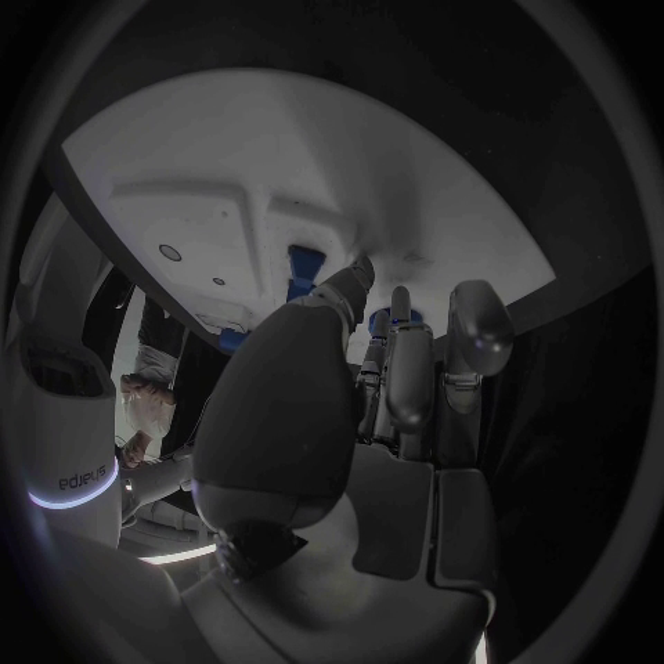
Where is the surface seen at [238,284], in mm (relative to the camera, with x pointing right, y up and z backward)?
(-91, 37, -162)

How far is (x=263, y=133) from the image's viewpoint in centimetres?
6.1

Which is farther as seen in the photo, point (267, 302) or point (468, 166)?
point (267, 302)

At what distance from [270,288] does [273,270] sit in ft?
0.155

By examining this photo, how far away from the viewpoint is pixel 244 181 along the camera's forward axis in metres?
0.082

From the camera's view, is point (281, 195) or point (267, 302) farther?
point (267, 302)

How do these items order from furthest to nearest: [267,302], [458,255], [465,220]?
[267,302]
[458,255]
[465,220]

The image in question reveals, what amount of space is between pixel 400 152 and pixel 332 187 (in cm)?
3.6

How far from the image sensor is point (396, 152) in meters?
0.065

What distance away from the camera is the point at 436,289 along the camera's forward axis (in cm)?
14.6

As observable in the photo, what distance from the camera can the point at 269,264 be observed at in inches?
5.75

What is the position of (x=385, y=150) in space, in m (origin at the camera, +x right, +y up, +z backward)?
(0.021, 0.063, -0.065)

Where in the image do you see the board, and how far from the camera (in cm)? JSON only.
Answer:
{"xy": [277, 154], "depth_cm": 7.0}

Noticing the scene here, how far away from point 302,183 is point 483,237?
0.109 metres

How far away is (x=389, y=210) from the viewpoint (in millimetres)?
92

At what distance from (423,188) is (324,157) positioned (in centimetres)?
4.9

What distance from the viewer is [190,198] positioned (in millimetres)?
78

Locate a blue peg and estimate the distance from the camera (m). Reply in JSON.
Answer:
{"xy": [302, 270], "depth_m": 0.110}

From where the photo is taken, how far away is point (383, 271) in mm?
138
